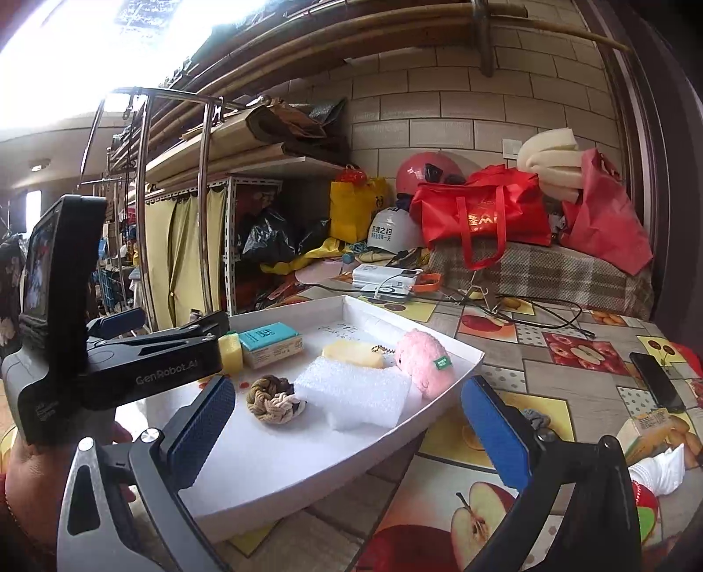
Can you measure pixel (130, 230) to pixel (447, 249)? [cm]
286.2 cm
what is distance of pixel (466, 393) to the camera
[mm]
104 mm
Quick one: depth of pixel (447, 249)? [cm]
72.6 cm
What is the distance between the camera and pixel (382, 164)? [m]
1.079 m
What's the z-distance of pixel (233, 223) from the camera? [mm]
984 mm
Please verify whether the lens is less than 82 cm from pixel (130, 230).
No
